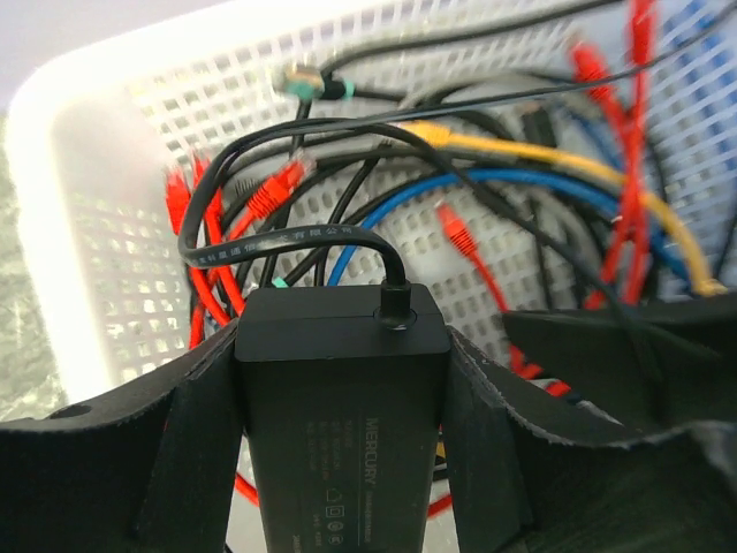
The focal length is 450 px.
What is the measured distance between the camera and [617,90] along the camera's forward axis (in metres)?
0.267

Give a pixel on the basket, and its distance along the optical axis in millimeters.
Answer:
(103, 229), 205 millimeters

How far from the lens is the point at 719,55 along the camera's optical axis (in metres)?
0.225

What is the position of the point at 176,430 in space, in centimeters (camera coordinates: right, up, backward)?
(-3.7, -2.9, -8.6)

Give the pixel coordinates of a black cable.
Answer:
[289,236]

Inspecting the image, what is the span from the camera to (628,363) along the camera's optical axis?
0.461ft

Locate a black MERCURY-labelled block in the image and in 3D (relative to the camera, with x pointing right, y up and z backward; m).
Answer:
(341, 449), at (-0.008, -0.050, -0.132)

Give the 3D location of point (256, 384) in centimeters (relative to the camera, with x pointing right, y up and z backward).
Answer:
(-2.9, -2.8, -11.9)

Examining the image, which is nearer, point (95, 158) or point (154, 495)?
point (154, 495)

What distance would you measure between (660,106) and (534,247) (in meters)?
0.105

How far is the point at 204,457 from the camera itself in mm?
101

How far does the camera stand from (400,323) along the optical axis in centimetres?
12.8

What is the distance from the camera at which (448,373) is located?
0.422 feet

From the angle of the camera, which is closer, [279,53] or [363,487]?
[363,487]

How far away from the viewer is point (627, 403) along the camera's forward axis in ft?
0.494

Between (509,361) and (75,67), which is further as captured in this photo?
(509,361)

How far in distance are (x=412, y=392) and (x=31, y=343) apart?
0.884ft

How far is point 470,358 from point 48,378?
0.281 m

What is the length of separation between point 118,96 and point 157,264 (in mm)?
81

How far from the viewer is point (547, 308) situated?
287 mm
